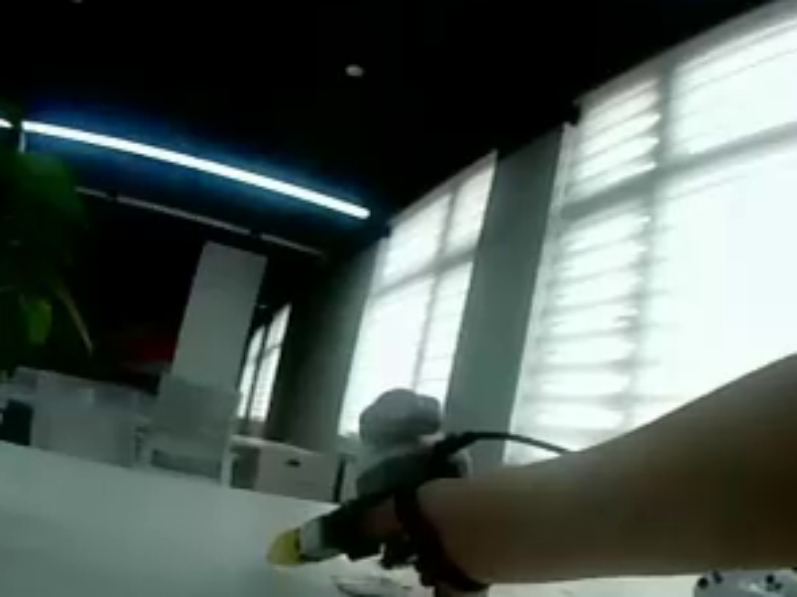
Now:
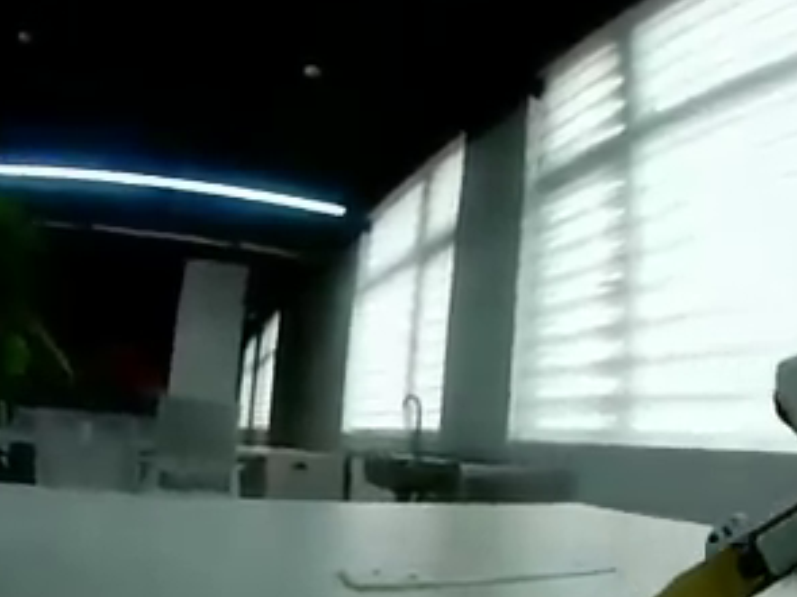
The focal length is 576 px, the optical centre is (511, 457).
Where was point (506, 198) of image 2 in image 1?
[530, 221]
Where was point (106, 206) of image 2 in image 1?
[133, 178]
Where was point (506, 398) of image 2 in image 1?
[507, 420]
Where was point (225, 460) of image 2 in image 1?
[219, 447]
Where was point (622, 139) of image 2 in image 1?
[652, 176]
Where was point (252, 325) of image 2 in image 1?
[261, 316]
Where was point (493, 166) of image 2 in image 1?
[520, 187]
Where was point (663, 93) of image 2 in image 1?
[697, 135]
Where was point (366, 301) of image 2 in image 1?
[378, 306]
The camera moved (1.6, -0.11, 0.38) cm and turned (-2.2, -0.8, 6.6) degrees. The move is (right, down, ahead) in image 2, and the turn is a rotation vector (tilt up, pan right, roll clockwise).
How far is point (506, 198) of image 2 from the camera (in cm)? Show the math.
In image 1: (530, 221)
Lens distortion: too large to triangulate
Depth by eye ≈ 259.2 cm
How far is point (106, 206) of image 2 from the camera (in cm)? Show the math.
In image 1: (133, 178)
Lens distortion: too large to triangulate
Depth by eye ≈ 350.4 cm
